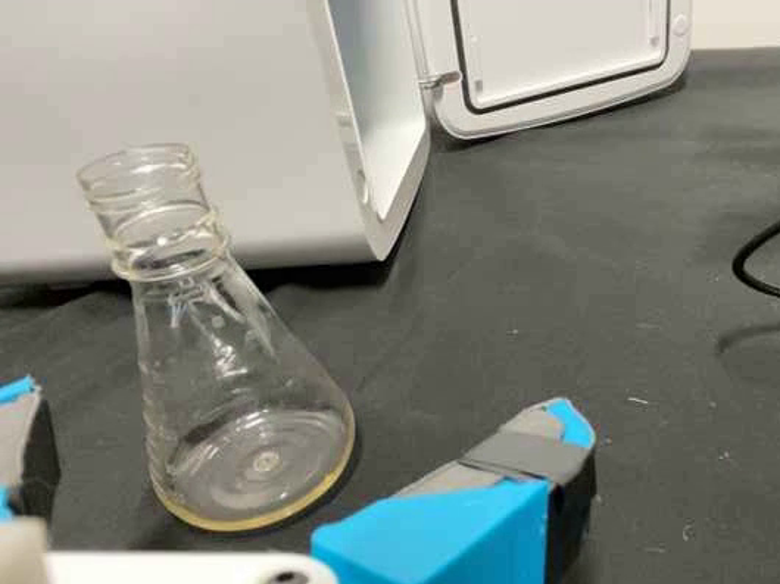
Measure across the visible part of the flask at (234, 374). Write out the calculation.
True size ≈ 13.7 cm
Edges: (179, 144), (270, 523)
Apparent size = √((270 − 179)² + (523 − 144)²) = 390 px
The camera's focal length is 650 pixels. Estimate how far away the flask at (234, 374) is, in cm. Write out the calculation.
Depth = focal length × true size ÷ apparent size = 650 × 13.7 ÷ 390 = 22.8 cm
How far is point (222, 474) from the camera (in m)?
0.236
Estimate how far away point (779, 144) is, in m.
0.508
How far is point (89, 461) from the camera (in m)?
0.304
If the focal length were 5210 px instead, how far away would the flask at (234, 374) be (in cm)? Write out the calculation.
Depth = focal length × true size ÷ apparent size = 5210 × 13.7 ÷ 390 = 183.0 cm
